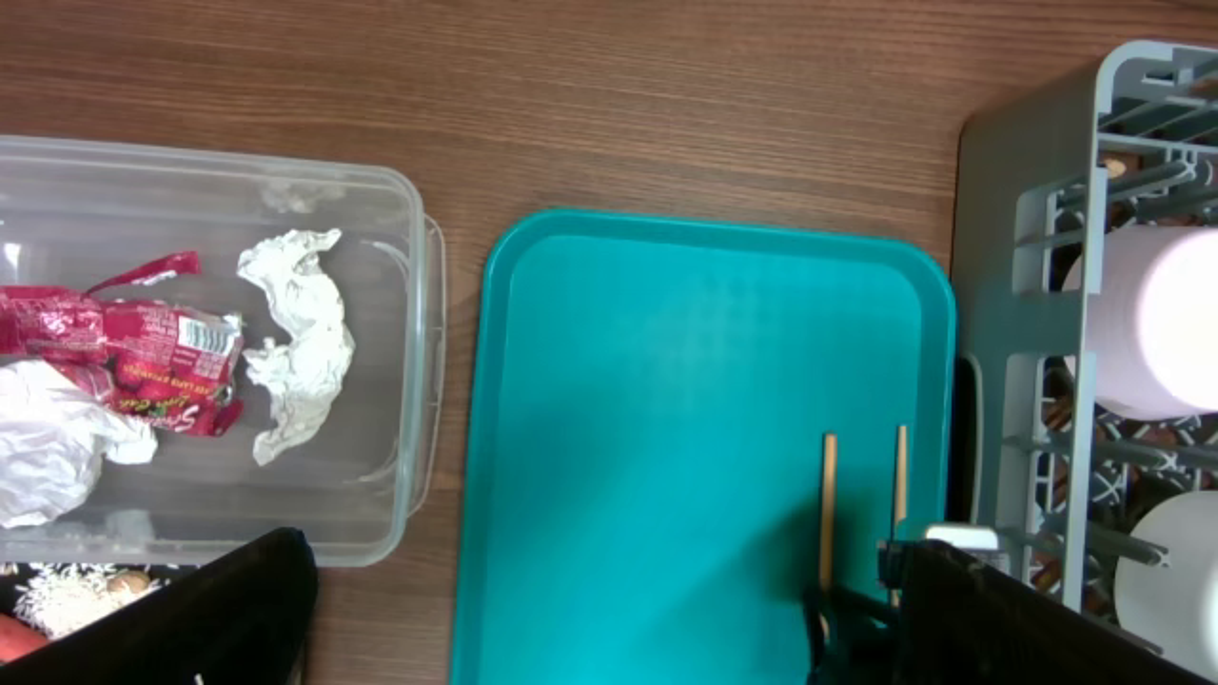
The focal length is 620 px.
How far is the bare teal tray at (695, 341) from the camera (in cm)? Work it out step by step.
Physical size ≈ 30.5 cm
Edges: (470, 444), (945, 479)
Size in pixels = √((945 - 470)² + (479 - 444)²) = 476 px
Depth = focal length · physical size / size in pixels = 620 · 30.5 / 476 = 39.7 cm
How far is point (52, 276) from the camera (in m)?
0.36
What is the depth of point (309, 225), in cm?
35.4
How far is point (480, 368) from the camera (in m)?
0.38
